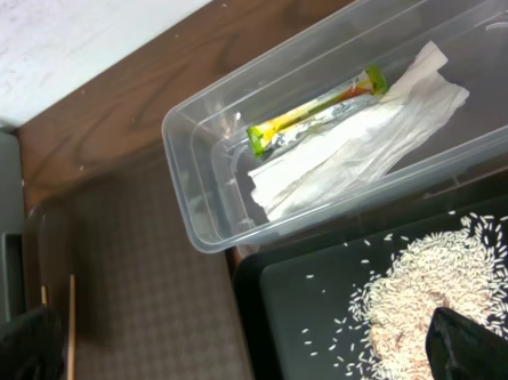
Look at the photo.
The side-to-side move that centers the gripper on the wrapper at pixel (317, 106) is 2.8 inches right.
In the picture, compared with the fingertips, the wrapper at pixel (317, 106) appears higher.
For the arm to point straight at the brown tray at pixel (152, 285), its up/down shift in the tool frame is 7.3 inches down.
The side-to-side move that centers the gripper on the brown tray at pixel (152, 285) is 4.0 inches left.
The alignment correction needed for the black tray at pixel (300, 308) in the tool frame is 2.2 inches right and 6.4 inches down.
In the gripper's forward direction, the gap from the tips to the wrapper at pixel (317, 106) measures 10.9 inches.
